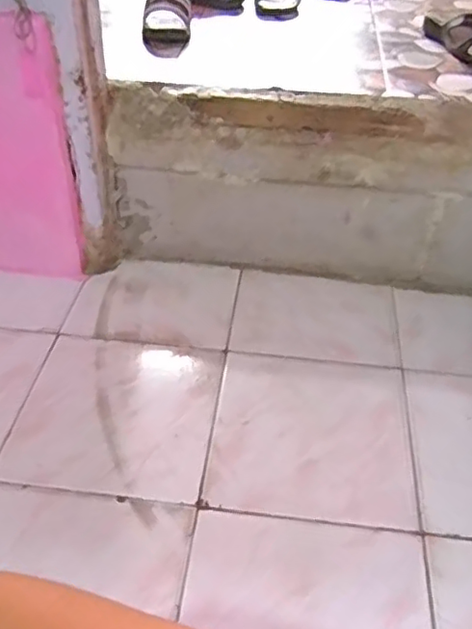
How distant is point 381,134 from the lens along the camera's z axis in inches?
40.35

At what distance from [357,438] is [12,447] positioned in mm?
510

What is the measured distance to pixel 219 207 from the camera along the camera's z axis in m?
1.133

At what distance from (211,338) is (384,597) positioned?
501 millimetres

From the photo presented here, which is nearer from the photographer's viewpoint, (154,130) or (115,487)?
(115,487)

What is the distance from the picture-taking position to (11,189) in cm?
111.1

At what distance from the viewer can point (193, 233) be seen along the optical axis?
1174 millimetres

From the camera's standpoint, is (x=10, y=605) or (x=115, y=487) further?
(x=115, y=487)

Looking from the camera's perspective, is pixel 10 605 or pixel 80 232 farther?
pixel 80 232

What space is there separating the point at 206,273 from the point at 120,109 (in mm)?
347

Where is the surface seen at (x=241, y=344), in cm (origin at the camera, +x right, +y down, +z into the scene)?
(0.9, 5.3, 104.5)

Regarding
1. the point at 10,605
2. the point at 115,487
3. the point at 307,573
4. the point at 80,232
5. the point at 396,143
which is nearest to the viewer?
the point at 10,605

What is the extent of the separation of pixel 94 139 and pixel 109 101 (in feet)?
0.267

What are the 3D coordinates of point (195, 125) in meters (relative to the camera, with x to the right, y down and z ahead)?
(-0.072, -0.333, 1.051)

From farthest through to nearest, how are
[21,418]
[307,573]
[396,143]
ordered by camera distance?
[396,143] → [21,418] → [307,573]

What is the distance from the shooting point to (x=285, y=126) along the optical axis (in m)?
1.042

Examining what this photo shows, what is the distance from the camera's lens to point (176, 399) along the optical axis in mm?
958

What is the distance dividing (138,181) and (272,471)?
1.958ft

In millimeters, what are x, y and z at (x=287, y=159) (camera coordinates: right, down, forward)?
(91, -274, 1053)

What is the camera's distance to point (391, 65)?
121.5 cm

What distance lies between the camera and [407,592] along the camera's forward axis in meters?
0.731

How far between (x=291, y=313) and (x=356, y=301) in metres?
0.140

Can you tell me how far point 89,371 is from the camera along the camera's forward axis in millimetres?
991
